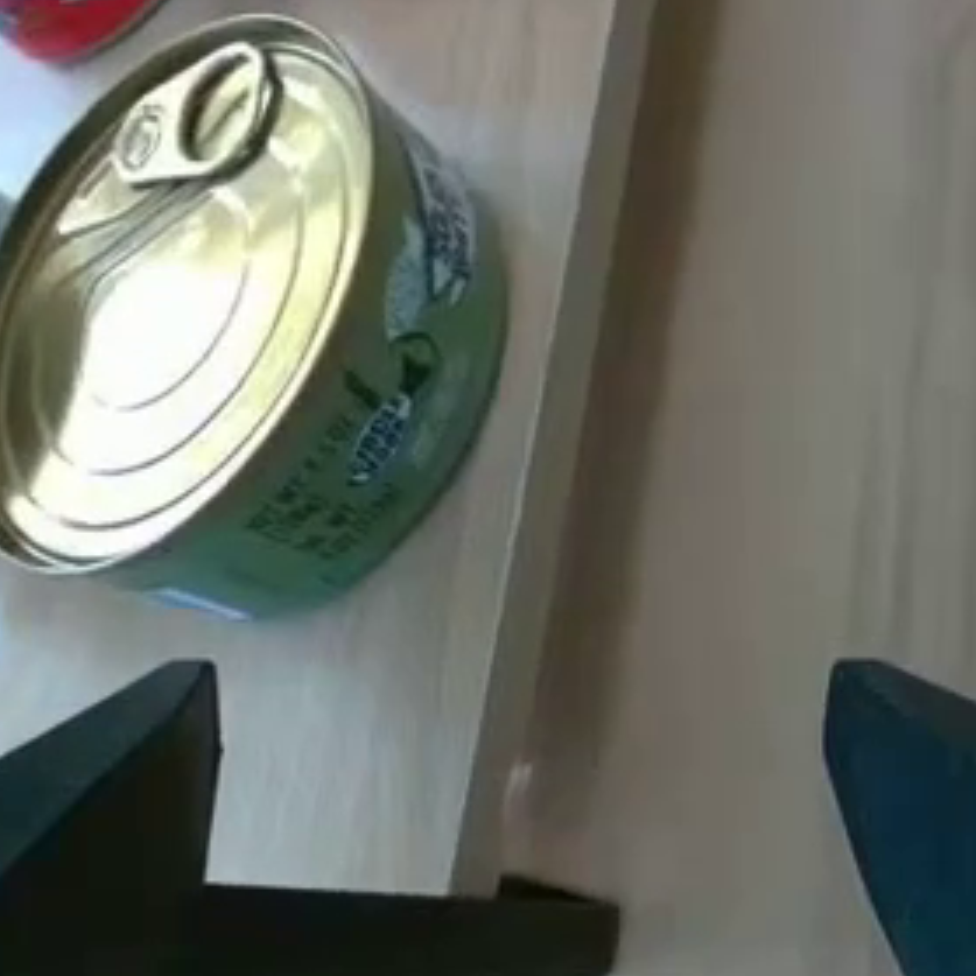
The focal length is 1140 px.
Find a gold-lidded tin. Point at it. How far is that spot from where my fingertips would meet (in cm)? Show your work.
Where the fingertips would meet: pixel (535, 720), depth ≈ 11.0 cm
Gold-lidded tin: pixel (232, 341), depth ≈ 14.3 cm
Forward = object depth − fingertip depth = 14.3 − 11.0 = 3.3 cm
Right of the fingertips ≈ -3.5 cm
Down from the fingertips ≈ -4.2 cm
Total distance = √(forward² + right² + down²) = √(3.3² + (-3.5)² + (-4.2)²) = 6.4 cm
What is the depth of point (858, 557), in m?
0.166
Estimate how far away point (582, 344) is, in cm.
15.6
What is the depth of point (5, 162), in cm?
26.2
